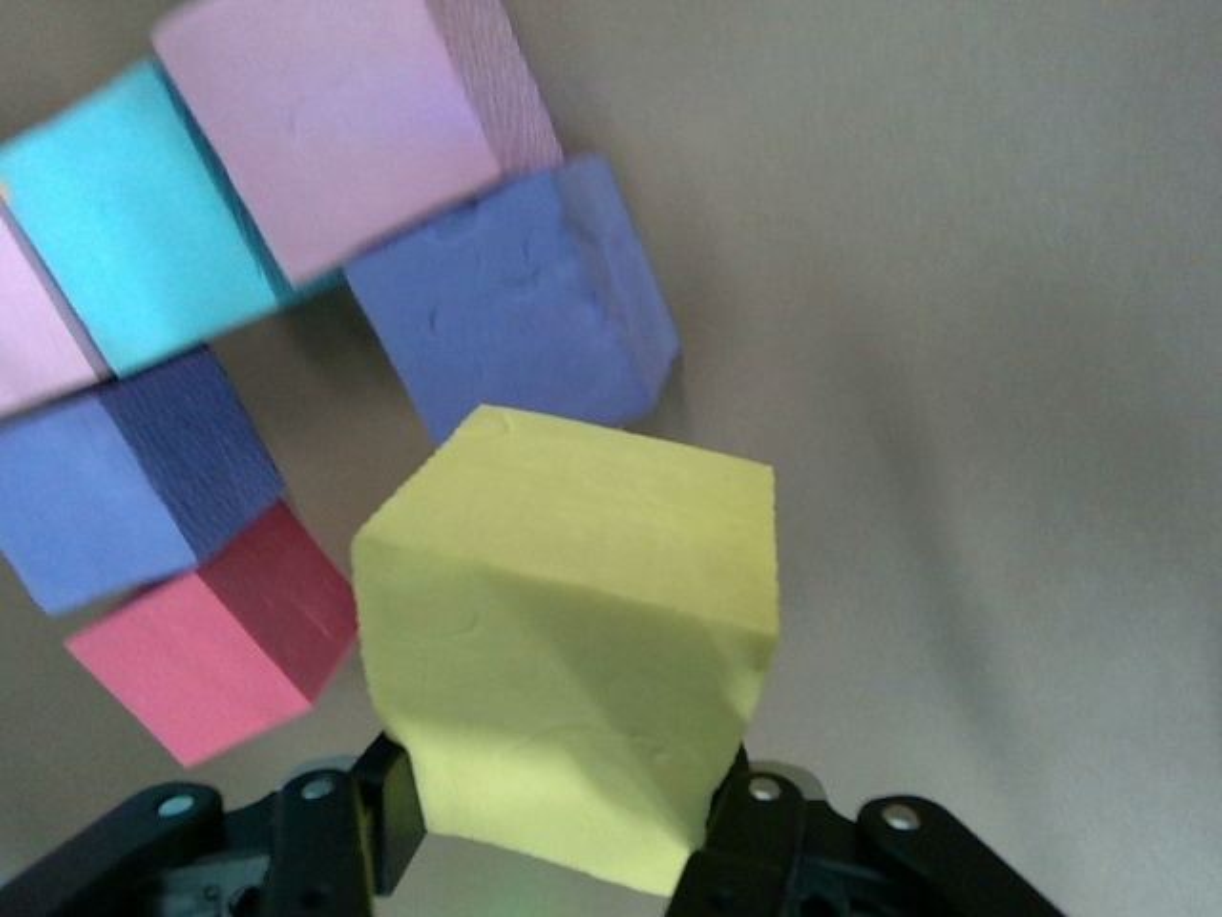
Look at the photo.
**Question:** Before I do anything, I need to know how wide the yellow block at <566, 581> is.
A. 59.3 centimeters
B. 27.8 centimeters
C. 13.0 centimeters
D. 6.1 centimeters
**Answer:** D. 6.1 centimeters

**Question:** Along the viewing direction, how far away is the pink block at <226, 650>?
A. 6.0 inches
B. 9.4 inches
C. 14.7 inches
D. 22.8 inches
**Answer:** B. 9.4 inches

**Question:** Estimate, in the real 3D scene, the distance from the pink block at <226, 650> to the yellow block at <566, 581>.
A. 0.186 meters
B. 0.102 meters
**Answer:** A. 0.186 meters

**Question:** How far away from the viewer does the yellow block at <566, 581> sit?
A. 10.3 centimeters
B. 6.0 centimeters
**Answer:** A. 10.3 centimeters

